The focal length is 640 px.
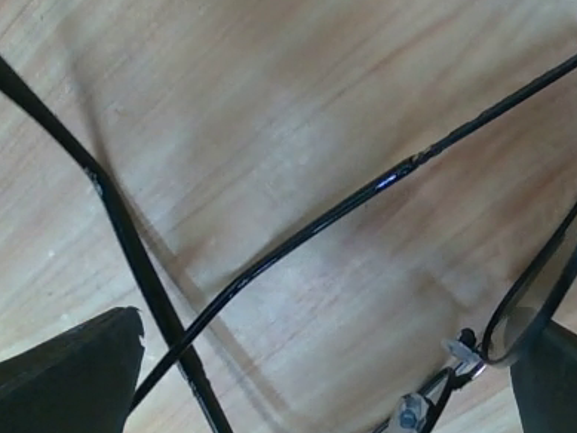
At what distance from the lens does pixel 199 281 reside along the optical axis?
6.50 inches

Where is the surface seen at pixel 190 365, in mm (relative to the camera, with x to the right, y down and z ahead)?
(-26, 41, 177)

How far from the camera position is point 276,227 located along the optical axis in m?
0.154

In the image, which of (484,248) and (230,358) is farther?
(230,358)

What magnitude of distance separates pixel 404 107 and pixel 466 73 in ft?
0.048

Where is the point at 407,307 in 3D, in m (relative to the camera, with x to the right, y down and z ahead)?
(0.030, 0.023, 0.156)

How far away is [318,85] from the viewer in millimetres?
136

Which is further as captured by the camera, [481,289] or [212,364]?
[212,364]

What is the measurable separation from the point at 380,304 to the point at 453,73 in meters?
0.060

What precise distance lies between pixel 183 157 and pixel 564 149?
8.5 centimetres

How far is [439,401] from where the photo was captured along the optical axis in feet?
0.531

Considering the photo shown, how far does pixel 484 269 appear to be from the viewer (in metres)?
0.147

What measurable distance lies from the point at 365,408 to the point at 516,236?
2.60 inches

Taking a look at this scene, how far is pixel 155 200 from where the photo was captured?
15.7 centimetres

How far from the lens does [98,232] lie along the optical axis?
16.4 centimetres

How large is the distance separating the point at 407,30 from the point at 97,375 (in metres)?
0.093

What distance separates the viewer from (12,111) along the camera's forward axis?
0.504ft

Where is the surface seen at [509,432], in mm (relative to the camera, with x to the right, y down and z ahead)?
(61, 59, 168)

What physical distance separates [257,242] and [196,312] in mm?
28

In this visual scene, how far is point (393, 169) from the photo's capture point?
0.141m
